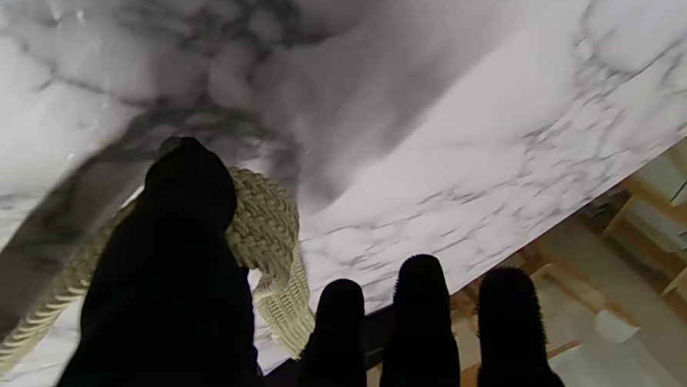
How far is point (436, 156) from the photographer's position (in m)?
0.212

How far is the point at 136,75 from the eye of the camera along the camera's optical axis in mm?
100

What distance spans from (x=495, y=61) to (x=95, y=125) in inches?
5.71

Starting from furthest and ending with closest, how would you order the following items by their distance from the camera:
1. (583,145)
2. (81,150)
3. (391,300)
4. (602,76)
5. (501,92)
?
(391,300) > (583,145) > (602,76) > (501,92) > (81,150)

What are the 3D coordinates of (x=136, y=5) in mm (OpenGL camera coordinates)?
(-44, 40, -88)

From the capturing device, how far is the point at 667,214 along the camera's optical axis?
2.255 feet

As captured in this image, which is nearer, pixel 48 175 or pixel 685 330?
pixel 48 175

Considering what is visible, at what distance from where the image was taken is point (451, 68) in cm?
16.0

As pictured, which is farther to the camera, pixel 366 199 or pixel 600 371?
pixel 600 371

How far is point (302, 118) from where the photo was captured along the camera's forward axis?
14.1 cm

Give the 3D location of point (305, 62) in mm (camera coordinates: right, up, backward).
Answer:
(-11, 38, -123)

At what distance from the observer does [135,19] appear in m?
0.090

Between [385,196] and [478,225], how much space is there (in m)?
0.159

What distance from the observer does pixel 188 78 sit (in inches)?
4.26

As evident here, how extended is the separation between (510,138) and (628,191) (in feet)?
2.031

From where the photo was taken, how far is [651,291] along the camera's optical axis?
643 mm

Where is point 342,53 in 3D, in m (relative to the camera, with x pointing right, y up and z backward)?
(0.000, 0.042, -0.128)

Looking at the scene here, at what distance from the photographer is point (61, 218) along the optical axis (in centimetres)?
12.4

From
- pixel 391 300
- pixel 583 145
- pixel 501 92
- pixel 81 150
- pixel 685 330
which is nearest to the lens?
pixel 81 150

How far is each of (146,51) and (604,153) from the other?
0.360 meters

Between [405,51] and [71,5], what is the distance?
0.315ft

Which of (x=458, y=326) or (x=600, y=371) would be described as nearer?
(x=600, y=371)

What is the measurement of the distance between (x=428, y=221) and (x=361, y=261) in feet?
0.168
